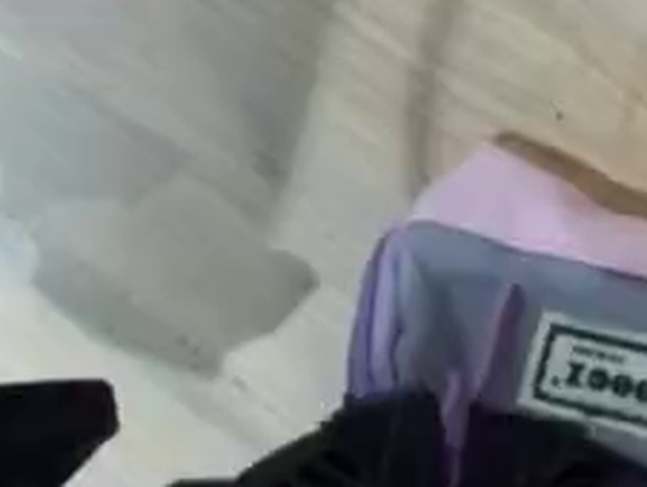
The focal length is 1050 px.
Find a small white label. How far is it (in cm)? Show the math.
Pixel: (622, 385)
Edge pixels: (611, 424), (636, 333)
Apparent size = sqrt((636 - 611)^2 + (424 - 333)^2) = 94 px
Actual size: about 1.9 cm
Distance = focal length * actual size / apparent size = 1050 * 1.9 / 94 = 21.2 cm
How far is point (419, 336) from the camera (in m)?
0.224
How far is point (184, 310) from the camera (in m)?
0.301
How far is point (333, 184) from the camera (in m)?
0.268
